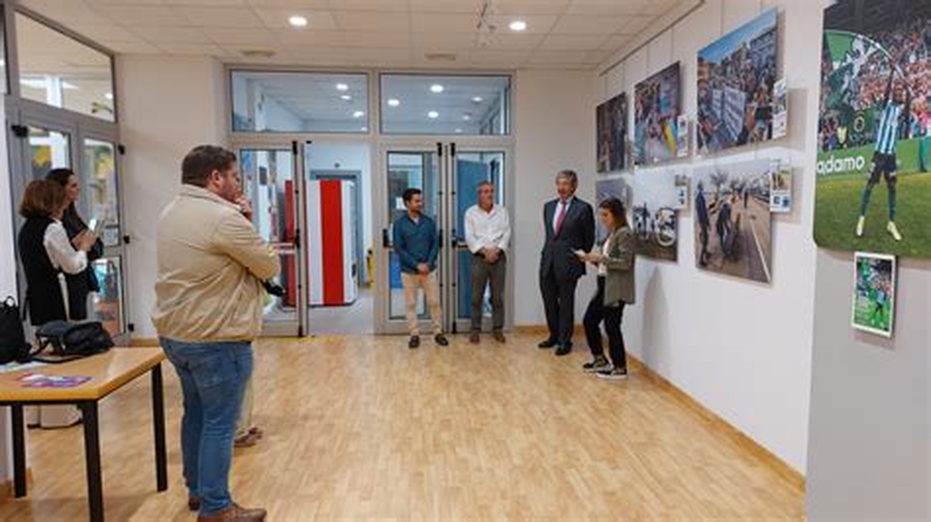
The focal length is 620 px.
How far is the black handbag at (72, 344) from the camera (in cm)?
285.9
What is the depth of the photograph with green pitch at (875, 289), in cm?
194.3
